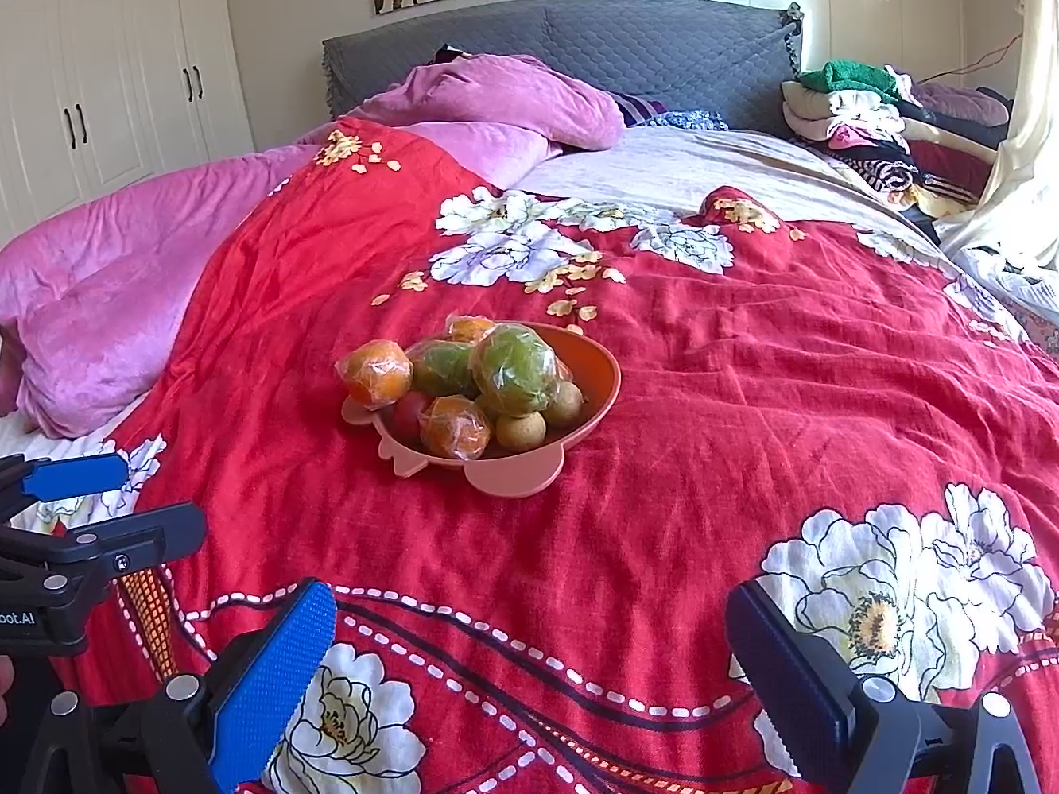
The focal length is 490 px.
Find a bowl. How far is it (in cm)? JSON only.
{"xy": [510, 476], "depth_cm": 22.4}
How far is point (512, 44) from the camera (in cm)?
151.5
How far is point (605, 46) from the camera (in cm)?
145.5
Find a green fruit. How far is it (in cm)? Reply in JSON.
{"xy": [515, 365], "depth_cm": 22.9}
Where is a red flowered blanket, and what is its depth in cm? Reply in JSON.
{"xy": [528, 753], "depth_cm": 14.8}
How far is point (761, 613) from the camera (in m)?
0.090
